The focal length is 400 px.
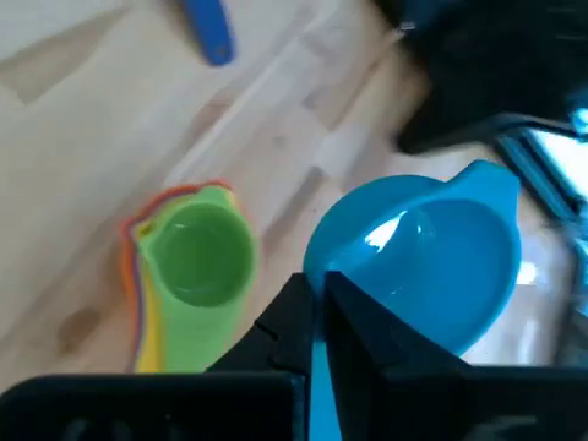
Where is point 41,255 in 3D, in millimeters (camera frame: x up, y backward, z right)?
(-22, -239, -157)

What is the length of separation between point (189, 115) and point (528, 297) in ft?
1.544

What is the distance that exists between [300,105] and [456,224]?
0.268m

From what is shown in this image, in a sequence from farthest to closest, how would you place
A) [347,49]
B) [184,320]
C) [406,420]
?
[347,49] > [184,320] > [406,420]

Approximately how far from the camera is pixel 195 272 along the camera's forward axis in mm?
250

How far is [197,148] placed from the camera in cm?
30.9

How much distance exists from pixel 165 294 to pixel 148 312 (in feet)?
0.042

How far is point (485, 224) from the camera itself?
0.423 feet

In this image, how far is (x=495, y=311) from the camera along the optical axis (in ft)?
0.453

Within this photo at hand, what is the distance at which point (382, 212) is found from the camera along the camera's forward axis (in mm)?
108

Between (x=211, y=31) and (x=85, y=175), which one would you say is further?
(x=211, y=31)

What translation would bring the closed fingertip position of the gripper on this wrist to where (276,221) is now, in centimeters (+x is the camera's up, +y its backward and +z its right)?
(1.9, -22.6, -2.2)

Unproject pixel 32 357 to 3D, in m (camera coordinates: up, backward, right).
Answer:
(-0.081, -0.227, -0.155)

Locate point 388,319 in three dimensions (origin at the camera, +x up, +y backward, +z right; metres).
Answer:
(-0.019, -0.077, 0.018)

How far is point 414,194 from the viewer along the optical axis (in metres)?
0.111

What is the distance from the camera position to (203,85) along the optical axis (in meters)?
0.323

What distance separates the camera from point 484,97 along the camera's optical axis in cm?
17.0

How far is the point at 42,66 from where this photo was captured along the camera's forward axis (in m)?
0.259

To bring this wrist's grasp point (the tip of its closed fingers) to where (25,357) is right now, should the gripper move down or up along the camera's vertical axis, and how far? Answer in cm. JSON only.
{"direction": "down", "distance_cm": 6.1}

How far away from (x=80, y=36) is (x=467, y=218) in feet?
0.938

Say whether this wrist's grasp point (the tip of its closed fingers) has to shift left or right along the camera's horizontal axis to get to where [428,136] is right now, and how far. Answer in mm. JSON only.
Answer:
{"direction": "right", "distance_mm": 54}

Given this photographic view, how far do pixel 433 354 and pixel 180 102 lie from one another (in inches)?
11.52

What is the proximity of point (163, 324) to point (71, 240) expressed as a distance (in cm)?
9.4

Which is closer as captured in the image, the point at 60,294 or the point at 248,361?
the point at 248,361

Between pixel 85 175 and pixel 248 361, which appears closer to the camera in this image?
pixel 248 361

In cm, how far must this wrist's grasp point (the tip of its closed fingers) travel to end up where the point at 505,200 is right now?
6.5

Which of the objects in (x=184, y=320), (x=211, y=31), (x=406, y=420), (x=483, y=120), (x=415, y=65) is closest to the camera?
(x=406, y=420)
